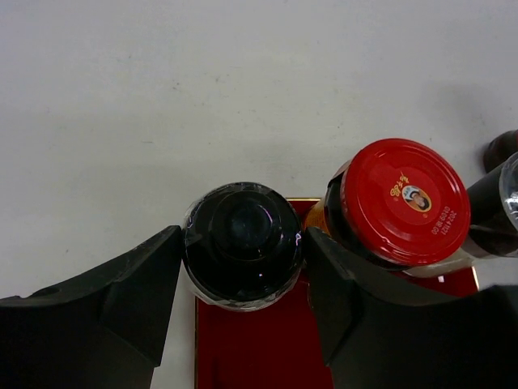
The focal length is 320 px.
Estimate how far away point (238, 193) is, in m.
0.14
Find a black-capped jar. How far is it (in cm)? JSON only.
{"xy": [244, 250], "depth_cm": 12.3}
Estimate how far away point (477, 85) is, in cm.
37.2
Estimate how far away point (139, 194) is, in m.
0.28
